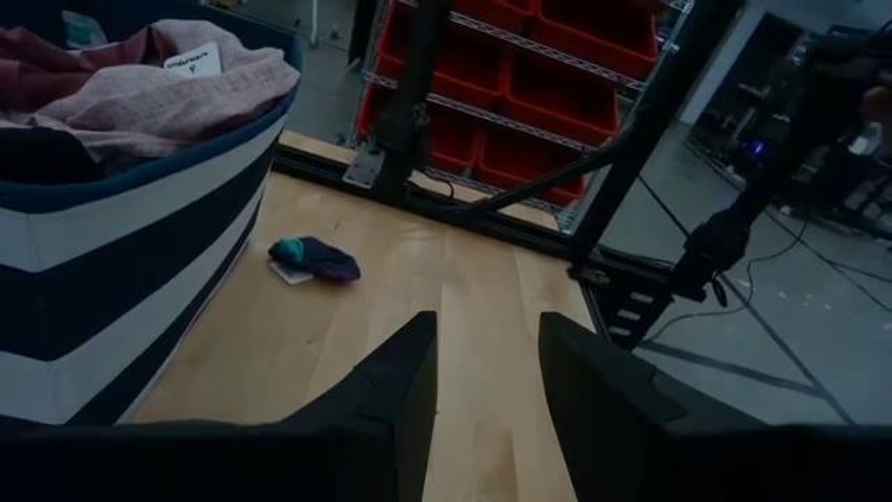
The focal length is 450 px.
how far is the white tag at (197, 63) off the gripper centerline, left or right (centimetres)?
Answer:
Close to 20.7 cm left.
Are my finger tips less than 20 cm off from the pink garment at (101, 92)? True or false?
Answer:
False
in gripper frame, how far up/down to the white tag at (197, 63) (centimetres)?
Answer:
The gripper's vertical error to the white tag at (197, 63), expressed in its own frame, is 7.7 cm up.
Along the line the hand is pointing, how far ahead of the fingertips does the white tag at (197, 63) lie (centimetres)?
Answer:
I'd say 28.0 cm.
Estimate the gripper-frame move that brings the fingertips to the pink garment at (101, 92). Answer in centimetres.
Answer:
Move 23.3 cm left, 5.6 cm up and 20.5 cm forward.
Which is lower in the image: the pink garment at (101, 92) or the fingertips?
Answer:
In the image, the fingertips appear lower than the pink garment at (101, 92).
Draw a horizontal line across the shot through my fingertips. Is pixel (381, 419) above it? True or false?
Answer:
False.
